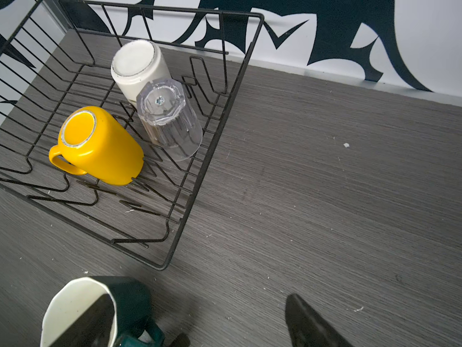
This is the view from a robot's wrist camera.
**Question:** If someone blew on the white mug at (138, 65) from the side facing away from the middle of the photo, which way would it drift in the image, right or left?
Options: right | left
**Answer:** right

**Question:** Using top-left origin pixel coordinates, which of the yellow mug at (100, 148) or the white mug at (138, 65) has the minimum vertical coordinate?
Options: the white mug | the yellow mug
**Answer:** the white mug

